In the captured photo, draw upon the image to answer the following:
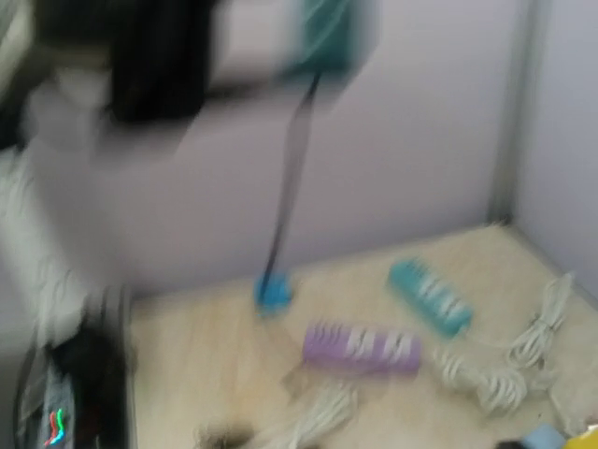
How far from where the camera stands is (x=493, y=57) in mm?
772

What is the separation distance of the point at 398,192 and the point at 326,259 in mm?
181

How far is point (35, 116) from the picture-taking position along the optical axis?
60.1cm

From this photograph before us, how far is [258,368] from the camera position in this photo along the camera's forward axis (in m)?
0.66

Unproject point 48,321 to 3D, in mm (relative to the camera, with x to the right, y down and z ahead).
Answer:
(-286, 112, 511)

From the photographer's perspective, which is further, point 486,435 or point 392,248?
point 392,248

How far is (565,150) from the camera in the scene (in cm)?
71.9

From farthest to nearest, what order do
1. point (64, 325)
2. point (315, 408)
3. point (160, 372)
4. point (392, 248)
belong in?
point (392, 248) → point (160, 372) → point (315, 408) → point (64, 325)

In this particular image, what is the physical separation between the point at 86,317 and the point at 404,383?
41.7cm

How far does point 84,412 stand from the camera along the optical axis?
1.896ft

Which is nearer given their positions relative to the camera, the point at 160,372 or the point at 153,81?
the point at 153,81

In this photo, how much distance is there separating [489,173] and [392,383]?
49.4cm

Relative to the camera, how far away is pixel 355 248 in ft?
2.92

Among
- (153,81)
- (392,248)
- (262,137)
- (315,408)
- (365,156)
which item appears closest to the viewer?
(153,81)

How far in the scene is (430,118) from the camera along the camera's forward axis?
2.614 ft

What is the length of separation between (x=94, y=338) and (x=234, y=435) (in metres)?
0.21

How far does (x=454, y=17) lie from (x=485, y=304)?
465 millimetres

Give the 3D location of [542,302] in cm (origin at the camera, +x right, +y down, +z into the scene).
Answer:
(37.9, 11.9, 67.4)

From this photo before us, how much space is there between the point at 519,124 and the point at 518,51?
134 millimetres

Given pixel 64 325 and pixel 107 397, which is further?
pixel 107 397

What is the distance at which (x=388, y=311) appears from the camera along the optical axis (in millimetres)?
735

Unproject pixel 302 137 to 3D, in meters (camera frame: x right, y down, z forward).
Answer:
(0.013, -0.137, 0.746)

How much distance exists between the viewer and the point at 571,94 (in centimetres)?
68.0
